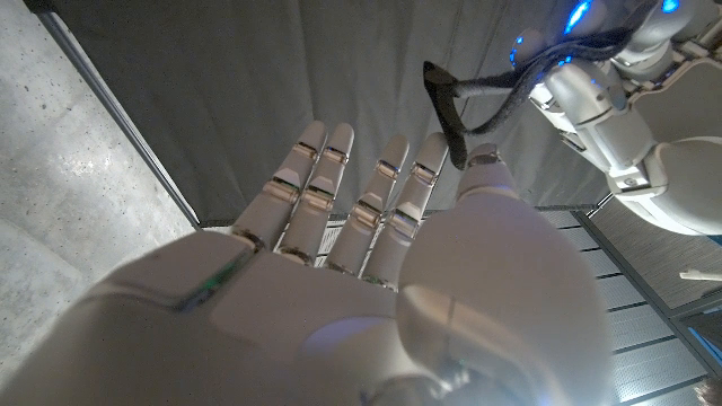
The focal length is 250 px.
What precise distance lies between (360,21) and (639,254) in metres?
2.309

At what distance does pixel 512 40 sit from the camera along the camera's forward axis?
523mm

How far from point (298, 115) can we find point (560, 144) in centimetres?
76.9

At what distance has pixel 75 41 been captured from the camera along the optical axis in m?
0.427

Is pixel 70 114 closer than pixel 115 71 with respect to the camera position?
No

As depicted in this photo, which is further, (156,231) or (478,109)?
(156,231)

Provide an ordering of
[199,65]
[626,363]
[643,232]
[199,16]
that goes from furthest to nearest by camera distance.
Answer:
[643,232] > [626,363] > [199,65] > [199,16]

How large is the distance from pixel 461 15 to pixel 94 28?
642 millimetres

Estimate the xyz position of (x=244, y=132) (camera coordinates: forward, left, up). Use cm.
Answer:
(59.5, 28.7, 17.4)

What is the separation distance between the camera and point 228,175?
68.0 cm

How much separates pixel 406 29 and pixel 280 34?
0.780ft

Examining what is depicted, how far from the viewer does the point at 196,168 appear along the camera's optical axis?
0.650 meters

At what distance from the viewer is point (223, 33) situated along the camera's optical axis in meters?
0.448

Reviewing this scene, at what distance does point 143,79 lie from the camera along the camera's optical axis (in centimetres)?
48.4

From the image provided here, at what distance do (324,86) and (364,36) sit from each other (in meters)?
0.122

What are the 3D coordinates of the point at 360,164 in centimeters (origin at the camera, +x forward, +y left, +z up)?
(71.3, 1.4, 12.6)

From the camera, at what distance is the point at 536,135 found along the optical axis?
726 millimetres

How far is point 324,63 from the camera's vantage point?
19.96 inches

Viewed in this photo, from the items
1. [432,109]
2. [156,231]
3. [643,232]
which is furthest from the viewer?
[643,232]

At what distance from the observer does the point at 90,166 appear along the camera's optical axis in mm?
561

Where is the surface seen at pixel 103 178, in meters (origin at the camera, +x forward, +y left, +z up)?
(0.594, 0.621, 0.073)

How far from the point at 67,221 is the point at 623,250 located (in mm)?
2759

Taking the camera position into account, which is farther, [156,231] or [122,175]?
[156,231]
